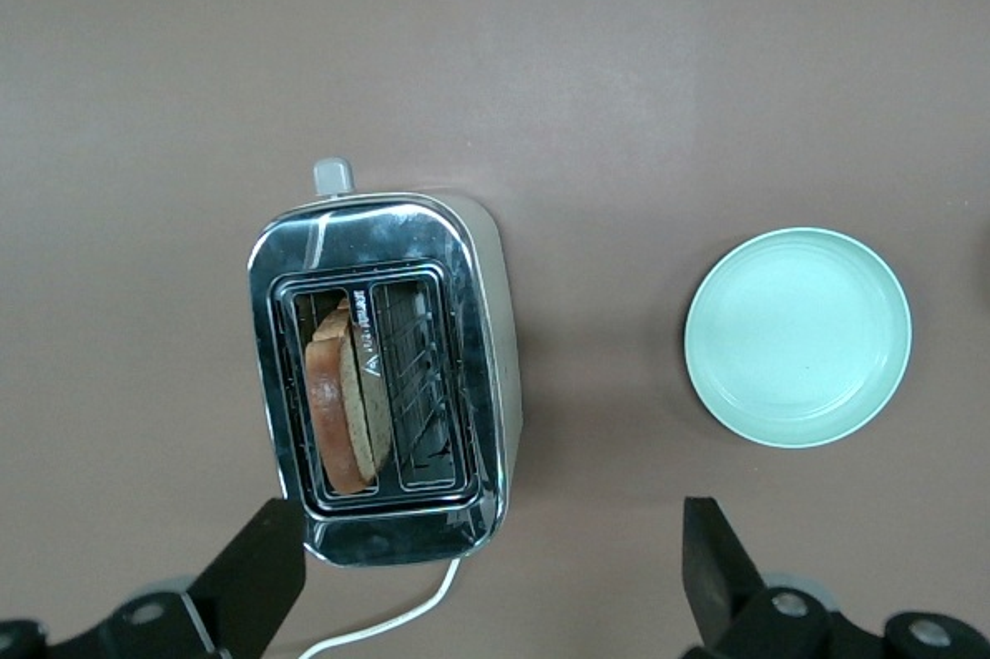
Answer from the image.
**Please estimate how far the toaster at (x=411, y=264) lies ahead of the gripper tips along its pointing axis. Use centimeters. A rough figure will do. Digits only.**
24

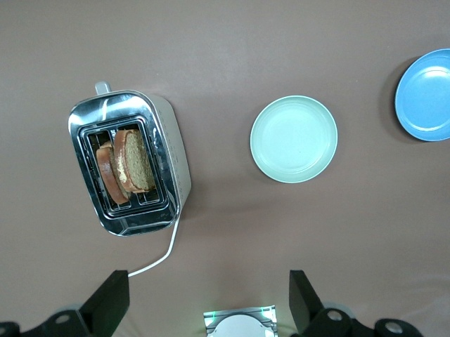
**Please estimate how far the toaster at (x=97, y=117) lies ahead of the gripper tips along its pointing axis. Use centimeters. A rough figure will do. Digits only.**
29

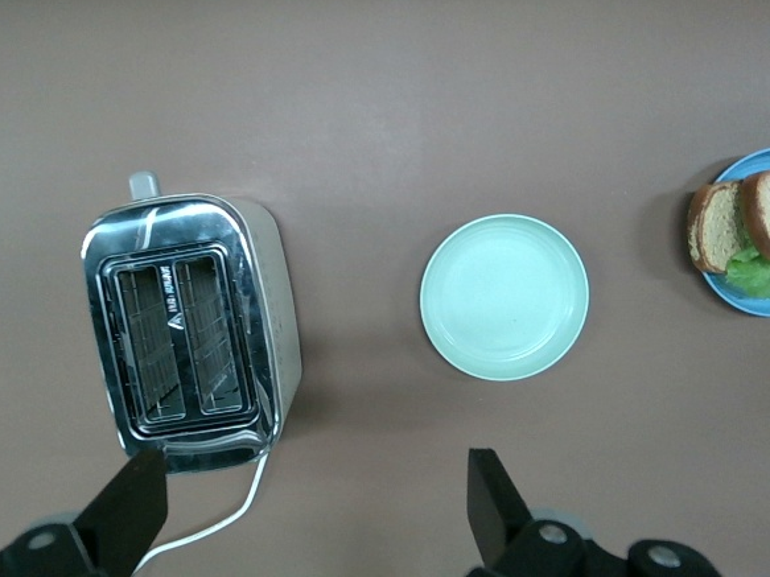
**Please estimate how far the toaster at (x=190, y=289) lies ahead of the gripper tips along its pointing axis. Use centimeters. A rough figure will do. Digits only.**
32

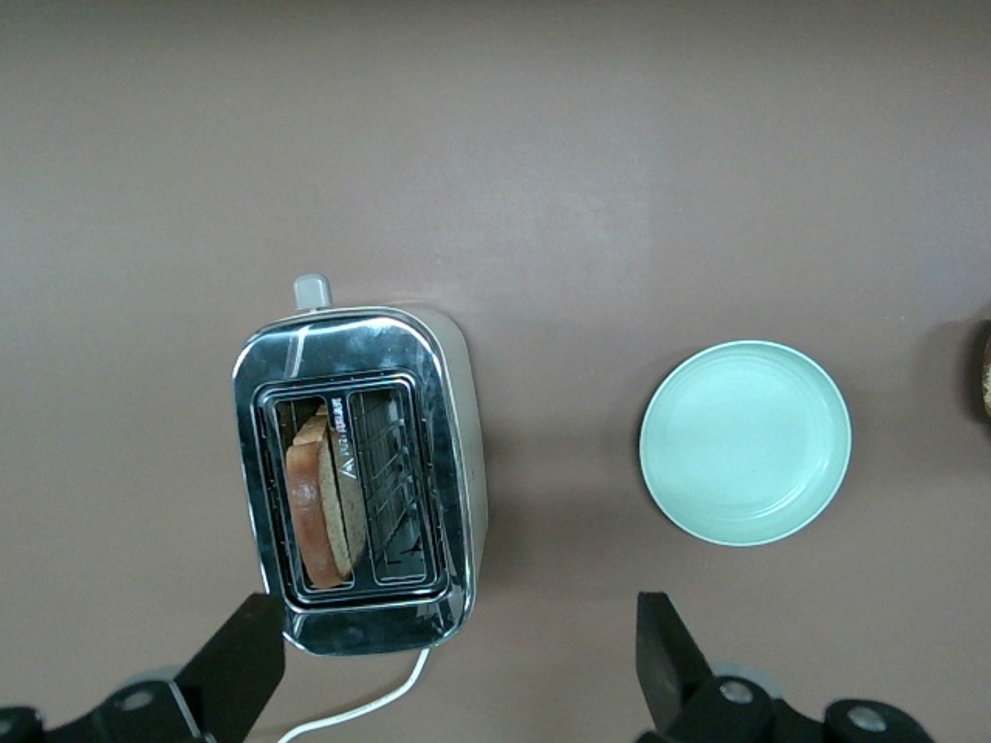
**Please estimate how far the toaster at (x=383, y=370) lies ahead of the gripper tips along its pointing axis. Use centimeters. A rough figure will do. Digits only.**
24

